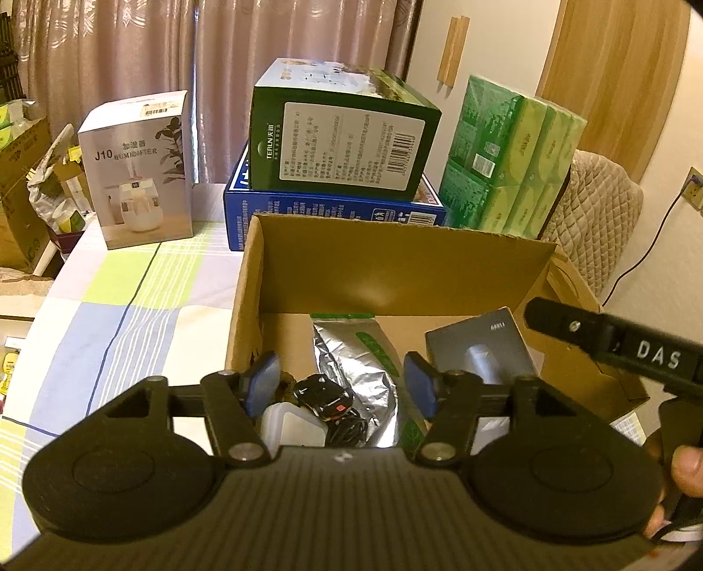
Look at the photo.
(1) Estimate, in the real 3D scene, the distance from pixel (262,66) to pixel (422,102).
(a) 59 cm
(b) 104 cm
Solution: b
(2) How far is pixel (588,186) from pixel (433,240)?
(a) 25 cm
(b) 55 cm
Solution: b
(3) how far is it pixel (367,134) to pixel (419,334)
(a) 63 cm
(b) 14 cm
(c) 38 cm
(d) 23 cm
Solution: d
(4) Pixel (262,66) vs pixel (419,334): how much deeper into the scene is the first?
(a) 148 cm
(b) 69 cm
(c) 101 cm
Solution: b
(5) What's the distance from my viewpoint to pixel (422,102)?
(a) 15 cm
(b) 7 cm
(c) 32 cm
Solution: c
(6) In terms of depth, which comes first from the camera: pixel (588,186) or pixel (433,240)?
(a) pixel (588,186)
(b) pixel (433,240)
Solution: b
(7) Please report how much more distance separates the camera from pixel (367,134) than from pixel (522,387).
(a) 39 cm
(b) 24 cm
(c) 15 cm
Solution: b
